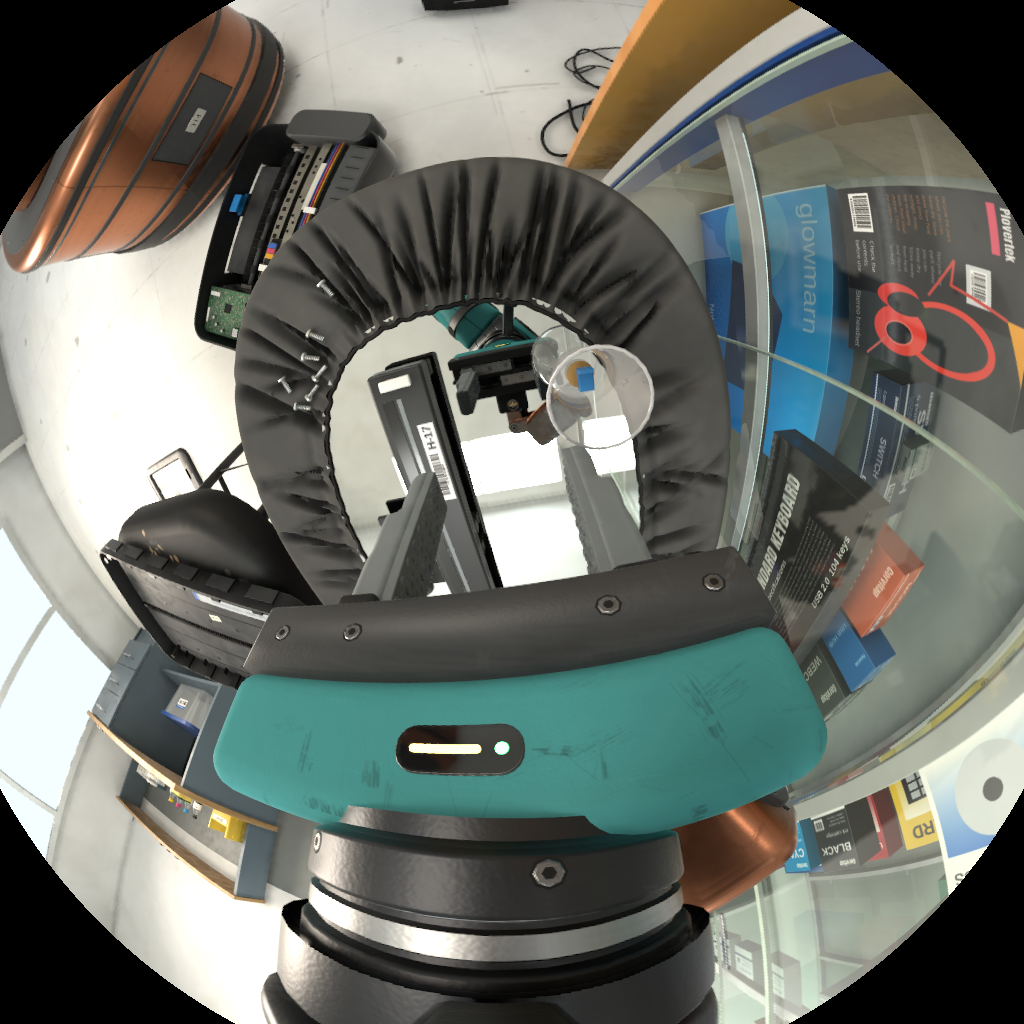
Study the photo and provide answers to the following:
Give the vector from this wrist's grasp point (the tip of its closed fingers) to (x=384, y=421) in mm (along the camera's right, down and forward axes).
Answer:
(-66, -36, 29)

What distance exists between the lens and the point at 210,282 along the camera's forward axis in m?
0.392

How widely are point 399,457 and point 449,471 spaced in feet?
0.100

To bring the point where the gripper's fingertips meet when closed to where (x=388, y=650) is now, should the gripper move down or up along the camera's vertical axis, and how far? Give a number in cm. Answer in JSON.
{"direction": "down", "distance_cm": 4.0}

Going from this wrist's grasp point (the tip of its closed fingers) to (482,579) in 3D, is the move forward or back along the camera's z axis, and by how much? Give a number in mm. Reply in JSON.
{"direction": "forward", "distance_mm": 98}

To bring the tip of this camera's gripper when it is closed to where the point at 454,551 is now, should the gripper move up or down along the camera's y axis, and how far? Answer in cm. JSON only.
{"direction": "down", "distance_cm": 4.1}

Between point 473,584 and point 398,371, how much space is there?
156 millimetres

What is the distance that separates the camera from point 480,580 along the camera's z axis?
0.250 meters

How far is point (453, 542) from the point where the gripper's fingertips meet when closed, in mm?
92

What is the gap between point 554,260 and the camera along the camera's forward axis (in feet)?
0.503

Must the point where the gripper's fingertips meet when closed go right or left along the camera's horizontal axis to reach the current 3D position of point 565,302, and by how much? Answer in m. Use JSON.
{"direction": "right", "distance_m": 0.034}

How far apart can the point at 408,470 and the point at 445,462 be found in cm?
2.3

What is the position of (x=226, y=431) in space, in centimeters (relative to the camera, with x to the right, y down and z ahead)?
(-72.7, -20.5, 67.0)

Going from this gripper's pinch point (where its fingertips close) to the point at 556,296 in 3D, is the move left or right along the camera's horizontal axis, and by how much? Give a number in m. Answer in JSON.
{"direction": "right", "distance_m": 0.028}

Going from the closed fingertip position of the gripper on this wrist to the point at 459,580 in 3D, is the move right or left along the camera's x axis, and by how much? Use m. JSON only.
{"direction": "left", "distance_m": 0.034}

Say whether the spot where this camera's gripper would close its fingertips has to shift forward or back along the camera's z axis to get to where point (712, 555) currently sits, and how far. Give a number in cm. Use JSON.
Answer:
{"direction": "back", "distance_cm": 9.0}

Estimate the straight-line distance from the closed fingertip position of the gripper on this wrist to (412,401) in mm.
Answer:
70

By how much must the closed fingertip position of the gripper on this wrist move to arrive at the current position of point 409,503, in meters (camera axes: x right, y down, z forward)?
(-0.034, 0.011, -0.023)

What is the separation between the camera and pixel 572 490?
0.411 ft

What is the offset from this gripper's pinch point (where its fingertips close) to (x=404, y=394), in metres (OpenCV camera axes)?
(-0.052, -0.048, 0.021)
